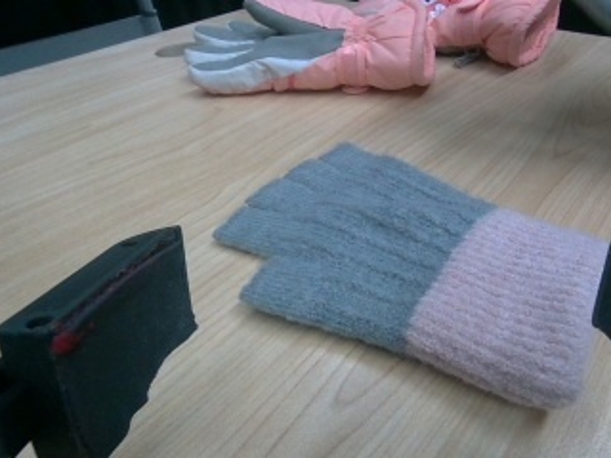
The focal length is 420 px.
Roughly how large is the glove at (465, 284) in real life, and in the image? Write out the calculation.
True size ≈ 15.2 cm
Opposite edges: (247, 205), (590, 329)
Apparent size = √((590 − 247)² + (329 − 205)²) = 365 px
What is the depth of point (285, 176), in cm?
21.9
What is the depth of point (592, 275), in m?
0.137
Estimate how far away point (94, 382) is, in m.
0.063
